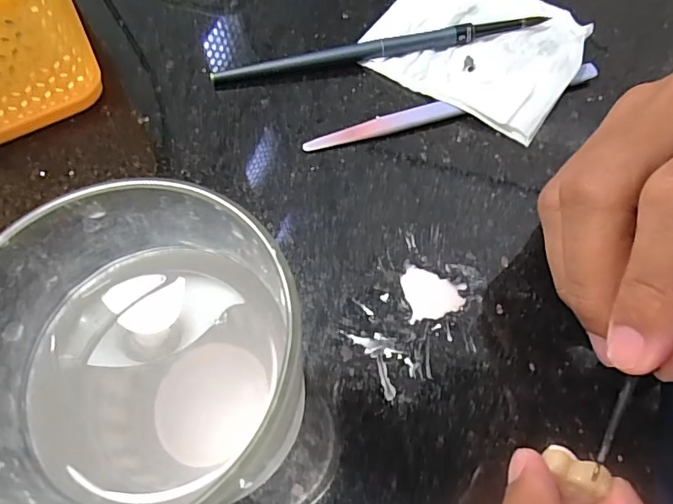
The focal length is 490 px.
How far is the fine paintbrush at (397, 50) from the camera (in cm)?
24.1
